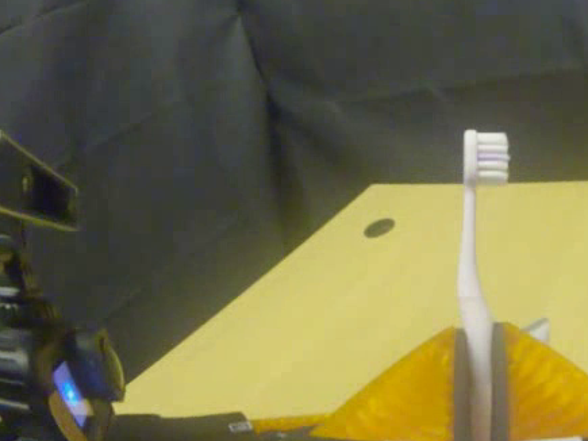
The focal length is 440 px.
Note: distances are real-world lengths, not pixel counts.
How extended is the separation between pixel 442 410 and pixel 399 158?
0.78 metres

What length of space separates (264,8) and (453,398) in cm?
99.7

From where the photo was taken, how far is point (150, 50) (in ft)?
3.02

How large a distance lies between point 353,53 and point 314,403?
0.67 meters

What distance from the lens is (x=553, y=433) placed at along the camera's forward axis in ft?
0.24

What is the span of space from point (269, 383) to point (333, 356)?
0.265 ft

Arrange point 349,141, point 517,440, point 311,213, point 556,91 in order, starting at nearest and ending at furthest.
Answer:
1. point 517,440
2. point 556,91
3. point 349,141
4. point 311,213

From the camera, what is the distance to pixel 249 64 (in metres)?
1.02

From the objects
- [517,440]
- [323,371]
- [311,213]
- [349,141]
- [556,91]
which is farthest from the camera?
[311,213]

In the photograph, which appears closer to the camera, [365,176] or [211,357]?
[211,357]

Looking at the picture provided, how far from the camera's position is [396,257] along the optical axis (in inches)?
21.54

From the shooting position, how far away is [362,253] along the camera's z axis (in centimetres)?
59.6

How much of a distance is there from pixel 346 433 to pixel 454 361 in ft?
0.14

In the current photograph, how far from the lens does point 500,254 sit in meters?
0.44

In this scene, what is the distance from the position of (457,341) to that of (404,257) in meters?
0.42

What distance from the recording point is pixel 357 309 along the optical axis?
48.7 cm

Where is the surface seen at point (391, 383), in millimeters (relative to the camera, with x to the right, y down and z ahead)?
(22, 51, 110)

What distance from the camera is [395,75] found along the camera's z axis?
716 millimetres

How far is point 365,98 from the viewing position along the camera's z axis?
2.636 ft

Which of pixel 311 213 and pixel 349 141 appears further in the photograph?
pixel 311 213

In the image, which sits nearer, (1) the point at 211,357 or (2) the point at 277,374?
(2) the point at 277,374

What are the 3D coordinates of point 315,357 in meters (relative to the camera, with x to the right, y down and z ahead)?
(0.011, 0.164, 0.447)

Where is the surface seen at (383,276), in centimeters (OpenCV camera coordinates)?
(10.5, 7.8, 52.1)
